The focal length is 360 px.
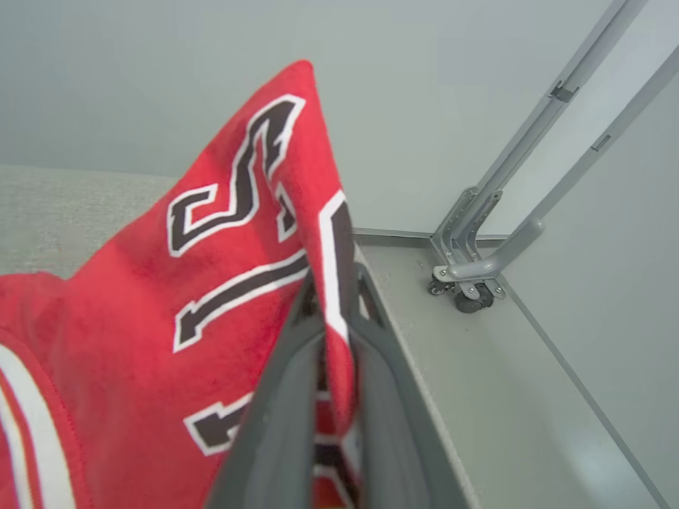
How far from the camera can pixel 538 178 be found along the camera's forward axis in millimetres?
834

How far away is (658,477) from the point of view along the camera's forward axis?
0.579 metres

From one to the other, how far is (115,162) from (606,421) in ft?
3.189

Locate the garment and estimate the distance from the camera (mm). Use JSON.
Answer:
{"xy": [151, 323], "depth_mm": 126}

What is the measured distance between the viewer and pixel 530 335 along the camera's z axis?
2.584ft

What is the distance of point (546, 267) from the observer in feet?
2.427

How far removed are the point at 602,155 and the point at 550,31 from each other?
23.5cm

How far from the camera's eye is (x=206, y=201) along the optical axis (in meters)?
0.125

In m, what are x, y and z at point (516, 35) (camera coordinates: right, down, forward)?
(0.290, -0.360, 0.577)

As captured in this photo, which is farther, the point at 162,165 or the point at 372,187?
the point at 372,187

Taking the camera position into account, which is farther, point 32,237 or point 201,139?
point 201,139

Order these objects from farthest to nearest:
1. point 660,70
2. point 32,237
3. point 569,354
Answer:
point 569,354, point 660,70, point 32,237

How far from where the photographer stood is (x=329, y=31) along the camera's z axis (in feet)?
1.664

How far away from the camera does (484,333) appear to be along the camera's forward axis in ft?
2.606

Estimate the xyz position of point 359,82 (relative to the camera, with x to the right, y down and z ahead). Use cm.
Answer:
(3.1, -27.5, 57.2)

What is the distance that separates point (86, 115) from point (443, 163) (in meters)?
0.623

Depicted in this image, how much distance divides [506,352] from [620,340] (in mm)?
213

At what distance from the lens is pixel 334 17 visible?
49.5 centimetres
